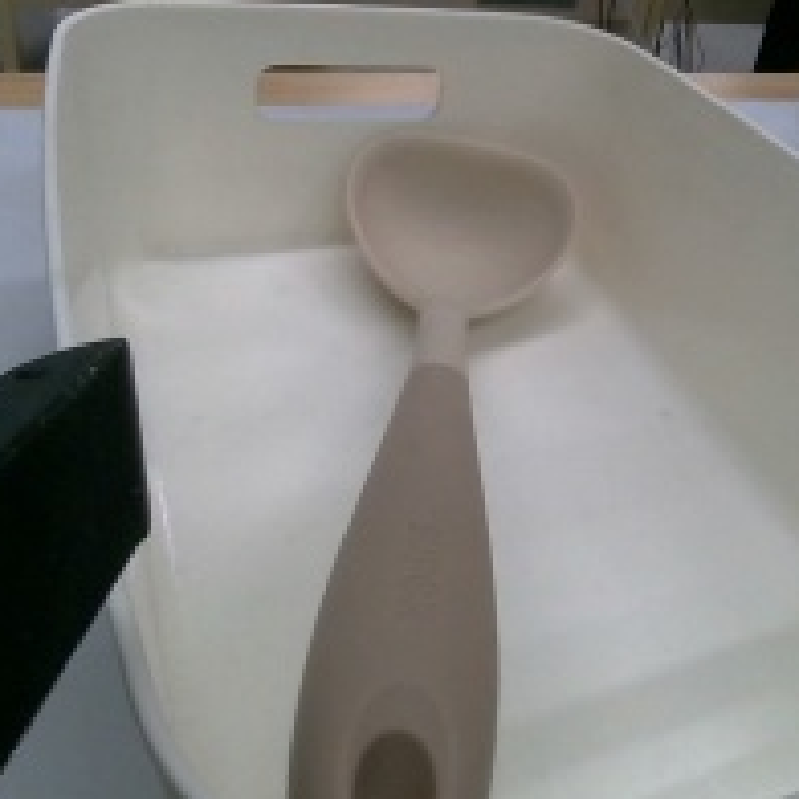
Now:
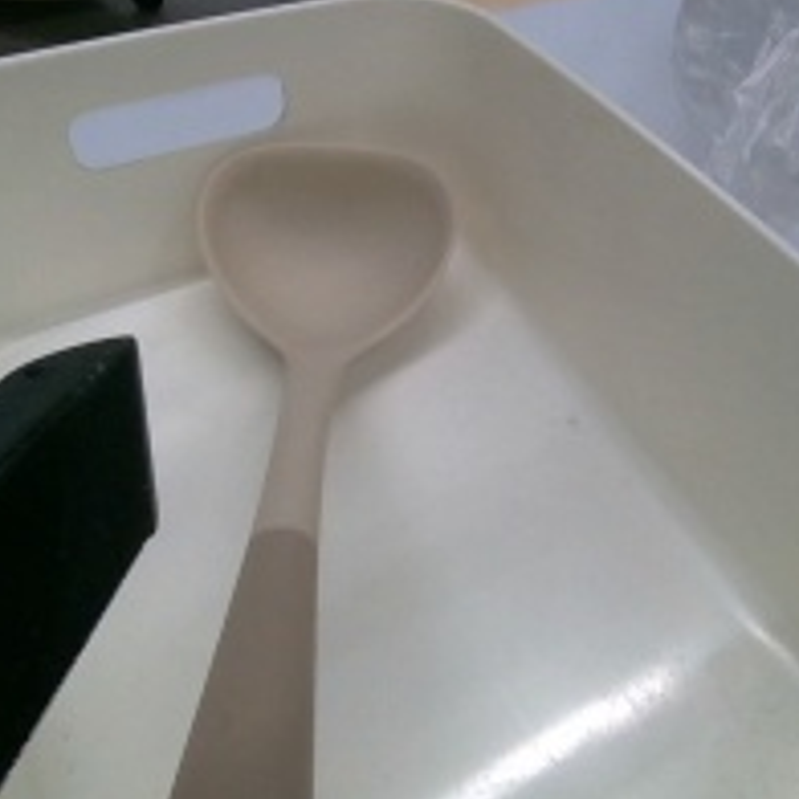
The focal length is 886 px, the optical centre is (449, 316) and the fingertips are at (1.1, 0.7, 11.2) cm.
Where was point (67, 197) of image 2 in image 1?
[241, 141]
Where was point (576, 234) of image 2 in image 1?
[692, 236]
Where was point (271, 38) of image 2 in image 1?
[439, 36]
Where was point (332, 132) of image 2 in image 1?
[476, 131]
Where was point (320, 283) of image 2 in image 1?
[449, 254]
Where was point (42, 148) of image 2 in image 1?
[232, 90]
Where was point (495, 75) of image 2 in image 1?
[632, 95]
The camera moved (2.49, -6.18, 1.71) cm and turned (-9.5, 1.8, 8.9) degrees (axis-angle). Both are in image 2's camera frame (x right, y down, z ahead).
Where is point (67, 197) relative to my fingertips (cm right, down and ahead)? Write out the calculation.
Match in image 1: (241, 141)
Lens distortion: small
With the camera's turn undone = (241, 141) rotated by (9.5, -1.8, -8.9) degrees = (163, 19)
Parallax in y = 19 - 197 = -178 px
Pixels from centre = 19 - 316 = -297 px
Depth = (focal length * move down - pixels from centre * move ahead) / parallax = (886 * (-6.18) - (-297) * 1.71) / (-178) = (-5475.48 - (-507.87)) / (-178) = -4967.61 / (-178) = 27.9 cm
Right of the camera = (x - centre x) * depth / focal length = (67 - 449) * 27.9 / 886 = -12.0 cm
Down from the camera = (y - centre y) * depth / focal length = (197 - 316) * 27.9 / 886 = -3.7 cm
Offset = (right, down, depth) - fingertips = (-12.0, -3.7, 27.9) - (1.1, 0.7, 11.2) = (-13.1, -4.4, 16.7) cm
If I closed now, would that point be between the fingertips? no
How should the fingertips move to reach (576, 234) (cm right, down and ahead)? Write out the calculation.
Match in image 1: (692, 236)
Lens distortion: small
With the camera's turn undone = (692, 236) rotated by (9.5, -1.8, -8.9) degrees = (643, 50)
Parallax in y = 50 - 234 = -184 px
Pixels from centre = 50 - 316 = -266 px
Depth = (focal length * move down - pixels from centre * move ahead) / parallax = (886 * (-6.18) - (-266) * 1.71) / (-184) = (-5475.48 - (-454.86)) / (-184) = -5020.62 / (-184) = 27.3 cm
Right of the camera = (x - centre x) * depth / focal length = (576 - 449) * 27.3 / 886 = 3.9 cm
Down from the camera = (y - centre y) * depth / focal length = (234 - 316) * 27.3 / 886 = -2.5 cm
Offset = (right, down, depth) - fingertips = (3.9, -2.5, 27.3) - (1.1, 0.7, 11.2) = (2.8, -3.2, 16.1) cm
If I closed now, would that point be between the fingertips? no
